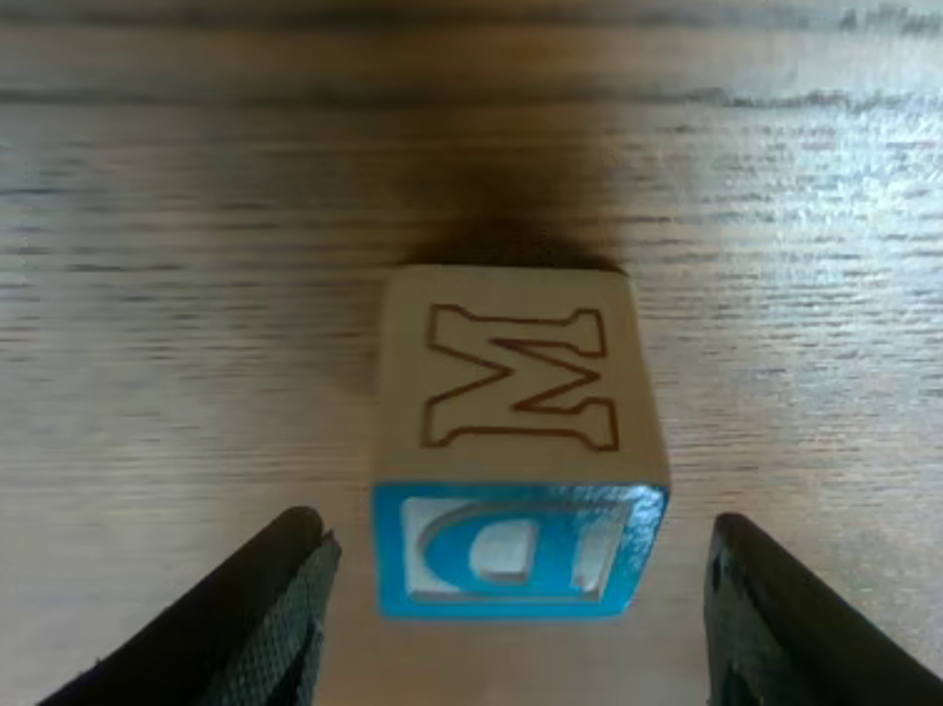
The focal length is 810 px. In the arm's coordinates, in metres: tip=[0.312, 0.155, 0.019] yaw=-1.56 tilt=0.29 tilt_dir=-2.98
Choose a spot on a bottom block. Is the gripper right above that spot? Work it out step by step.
Bottom block: pixel (500, 552)
Where the gripper would land: (510, 551)
Gap right in the picture ≈ -0.001 m
Gap up in the picture ≈ 0.009 m
Picture right, in the arm's axes = (cos(yaw), sin(yaw)) = (cos(-1.56), sin(-1.56)) = (0.011, -1.000)
Picture up, in the arm's axes = (-sin(yaw), cos(yaw)) = (1.000, 0.011)
Move = gap right · picture right + gap up · picture up = -0.001 · (0.011, -1.000) + 0.009 · (1.000, 0.011) = (0.009, 0.001) m
Goal = tip + move = (0.312, 0.155) + (0.009, 0.001) = (0.321, 0.156) m
Length of the move = √(0.009² + 0.001²) = 0.009 m
Lined up (within 0.02 m)? 0.009 < 0.02, so yes
